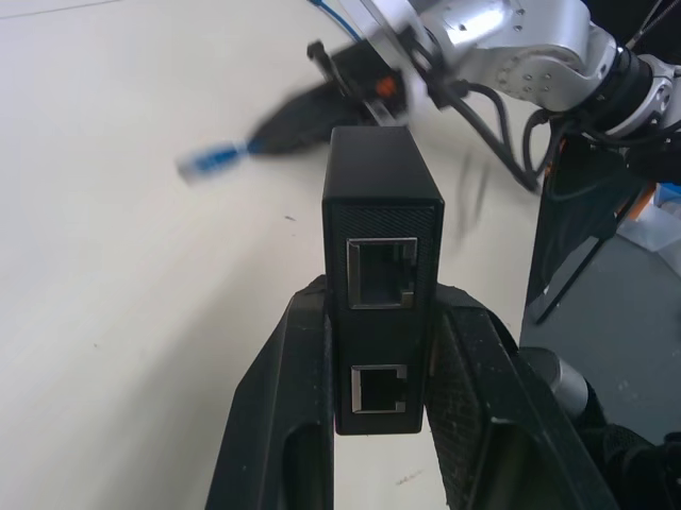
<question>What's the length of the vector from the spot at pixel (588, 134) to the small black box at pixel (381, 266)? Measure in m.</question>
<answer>0.331</answer>
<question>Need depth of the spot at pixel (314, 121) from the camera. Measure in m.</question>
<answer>0.283</answer>
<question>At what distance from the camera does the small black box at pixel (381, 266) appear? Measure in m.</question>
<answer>0.074</answer>
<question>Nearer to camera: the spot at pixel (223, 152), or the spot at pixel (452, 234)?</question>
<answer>spot at pixel (223, 152)</answer>
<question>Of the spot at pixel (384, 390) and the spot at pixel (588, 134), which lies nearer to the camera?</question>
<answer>spot at pixel (384, 390)</answer>
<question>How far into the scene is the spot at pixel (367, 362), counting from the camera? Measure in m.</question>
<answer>0.081</answer>
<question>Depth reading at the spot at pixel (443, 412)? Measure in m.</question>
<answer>0.074</answer>
